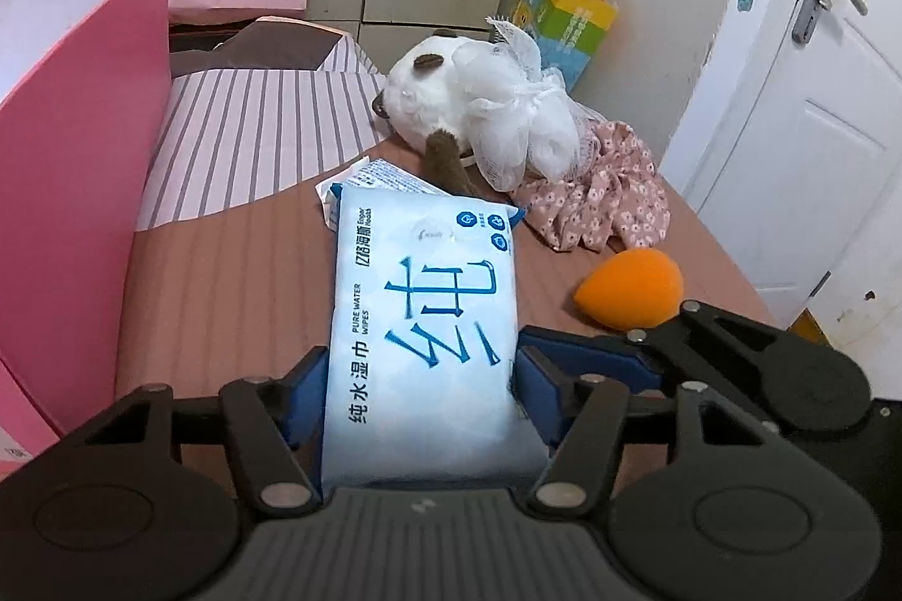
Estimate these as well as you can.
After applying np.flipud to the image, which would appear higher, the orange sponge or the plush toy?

the orange sponge

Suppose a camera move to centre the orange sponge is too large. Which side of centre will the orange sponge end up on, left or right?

left

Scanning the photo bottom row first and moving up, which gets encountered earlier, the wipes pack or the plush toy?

the wipes pack

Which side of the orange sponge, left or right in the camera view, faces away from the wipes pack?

right

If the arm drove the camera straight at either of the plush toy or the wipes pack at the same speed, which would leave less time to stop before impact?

the wipes pack

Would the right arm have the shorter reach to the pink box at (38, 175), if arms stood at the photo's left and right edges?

no

